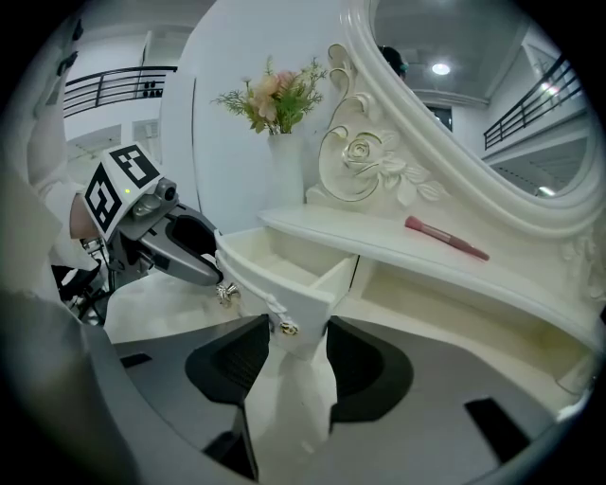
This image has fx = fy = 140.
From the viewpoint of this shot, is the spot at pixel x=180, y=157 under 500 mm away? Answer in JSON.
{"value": false}
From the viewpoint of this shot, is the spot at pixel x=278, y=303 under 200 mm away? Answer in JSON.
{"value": true}
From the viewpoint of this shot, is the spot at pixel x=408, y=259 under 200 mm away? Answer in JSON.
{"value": true}
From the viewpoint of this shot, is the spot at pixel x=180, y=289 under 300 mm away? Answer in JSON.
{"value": true}
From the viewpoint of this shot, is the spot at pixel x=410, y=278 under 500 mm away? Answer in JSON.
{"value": true}
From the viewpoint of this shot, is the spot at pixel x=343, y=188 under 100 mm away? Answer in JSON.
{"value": false}
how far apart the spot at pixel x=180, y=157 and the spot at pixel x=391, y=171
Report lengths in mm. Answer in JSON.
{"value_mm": 1305}
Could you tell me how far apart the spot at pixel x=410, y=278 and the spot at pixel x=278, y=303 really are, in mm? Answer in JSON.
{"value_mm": 210}
